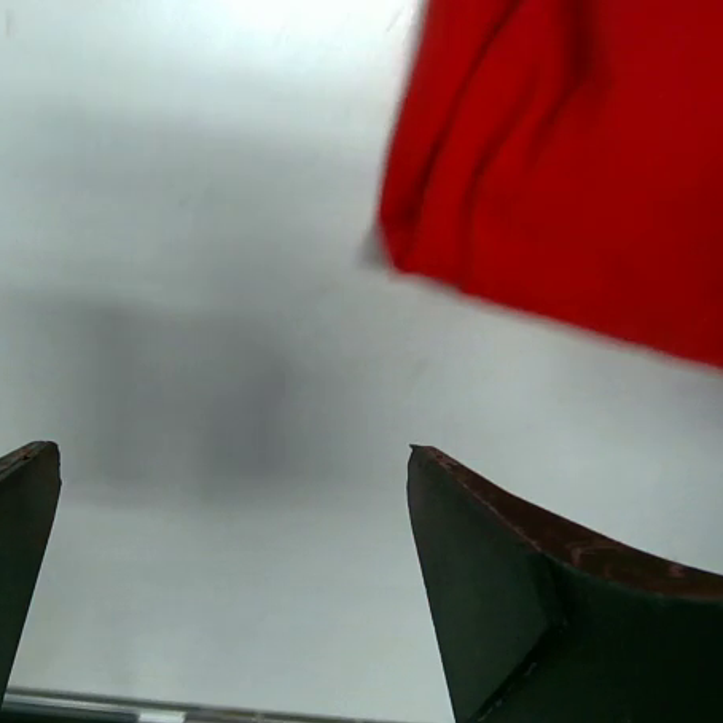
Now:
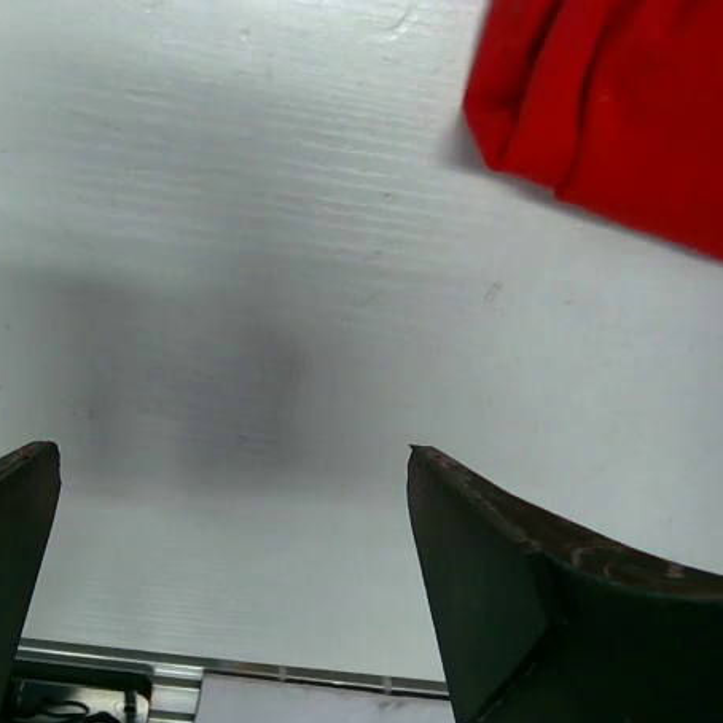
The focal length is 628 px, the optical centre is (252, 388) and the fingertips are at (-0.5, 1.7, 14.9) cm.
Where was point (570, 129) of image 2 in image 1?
[460, 238]
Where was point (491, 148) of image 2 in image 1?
[397, 252]
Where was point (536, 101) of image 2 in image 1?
[429, 216]
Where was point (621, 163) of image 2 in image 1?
[508, 262]
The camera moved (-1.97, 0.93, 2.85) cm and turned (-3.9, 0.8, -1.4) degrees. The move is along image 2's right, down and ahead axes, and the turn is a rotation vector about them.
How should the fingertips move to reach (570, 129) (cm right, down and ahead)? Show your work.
Same point in image 1: (460, 238)
Lens distortion: small
Without the rotation = (460, 238) rotated by (3.9, -0.8, 1.4) degrees = (458, 198)
Shift in x = 458 - 570 = -112 px
Pixels from centre = 458 - 252 = 206 px
Depth = (focal length * move right - pixels from centre * move ahead) / shift = (628 * (-1.97) - 206 * 2.85) / (-112) = (-1237.16 - 587.1) / (-112) = -1824.26 / (-112) = 16.3 cm
Right of the camera ≈ 8.4 cm
Down from the camera ≈ -6.8 cm
Offset = (right, down, depth) - fingertips = (8.4, -6.8, 16.3) - (-0.5, 1.7, 14.9) = (8.9, -8.5, 1.4) cm
Between the fingers? no
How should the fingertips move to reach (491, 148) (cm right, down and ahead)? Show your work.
Same point in image 1: (397, 252)
Lens distortion: small
Without the rotation = (397, 252) rotated by (3.9, -0.8, 1.4) degrees = (394, 211)
Shift in x = 394 - 491 = -97 px
Pixels from centre = 394 - 252 = 142 px
Depth = (focal length * move right - pixels from centre * move ahead) / shift = (628 * (-1.97) - 142 * 2.85) / (-97) = (-1237.16 - 404.7) / (-97) = -1641.86 / (-97) = 16.9 cm
Right of the camera = (x - centre x) * depth / focal length = (491 - 252) * 16.9 / 628 = 6.4 cm
Down from the camera = (y - centre y) * depth / focal length = (148 - 388) * 16.9 / 628 = -6.5 cm
Offset = (right, down, depth) - fingertips = (6.4, -6.5, 16.9) - (-0.5, 1.7, 14.9) = (6.9, -8.2, 2.0) cm
Between the fingers? no
